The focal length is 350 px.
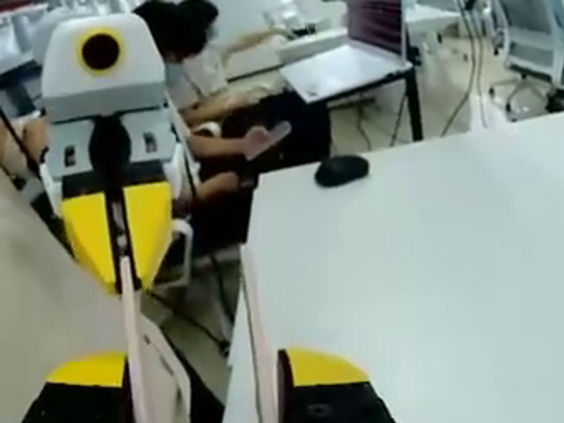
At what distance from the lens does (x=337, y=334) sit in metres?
0.376

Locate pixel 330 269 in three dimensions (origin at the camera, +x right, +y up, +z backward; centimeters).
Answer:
(6.6, -7.6, -45.8)

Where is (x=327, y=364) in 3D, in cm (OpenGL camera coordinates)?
(1.5, -4.5, -9.7)

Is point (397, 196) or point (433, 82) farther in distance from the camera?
point (433, 82)

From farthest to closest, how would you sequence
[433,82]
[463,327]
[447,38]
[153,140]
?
1. [447,38]
2. [433,82]
3. [463,327]
4. [153,140]

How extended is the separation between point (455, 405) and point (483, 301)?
0.428 ft

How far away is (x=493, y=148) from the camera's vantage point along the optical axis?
0.576 metres

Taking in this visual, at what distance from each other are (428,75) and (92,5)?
2868mm

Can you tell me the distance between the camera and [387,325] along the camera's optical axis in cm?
36.7

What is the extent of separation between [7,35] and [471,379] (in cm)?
199.6

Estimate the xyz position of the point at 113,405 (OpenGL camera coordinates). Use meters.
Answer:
(-0.036, -0.047, -0.066)

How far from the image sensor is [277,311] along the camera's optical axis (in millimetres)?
422

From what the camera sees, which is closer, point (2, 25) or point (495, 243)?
point (495, 243)

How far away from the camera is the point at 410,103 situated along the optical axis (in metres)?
0.923

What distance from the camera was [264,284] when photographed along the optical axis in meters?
0.465

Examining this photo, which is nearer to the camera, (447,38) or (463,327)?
(463,327)

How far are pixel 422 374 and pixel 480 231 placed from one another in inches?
8.83

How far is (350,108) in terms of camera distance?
2966mm

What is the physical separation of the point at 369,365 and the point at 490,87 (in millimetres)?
3100

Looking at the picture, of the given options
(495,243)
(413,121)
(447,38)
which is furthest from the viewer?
(447,38)

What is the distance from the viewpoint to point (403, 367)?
32.0 centimetres

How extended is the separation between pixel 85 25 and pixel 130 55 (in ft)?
0.114

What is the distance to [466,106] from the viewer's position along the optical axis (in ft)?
7.734
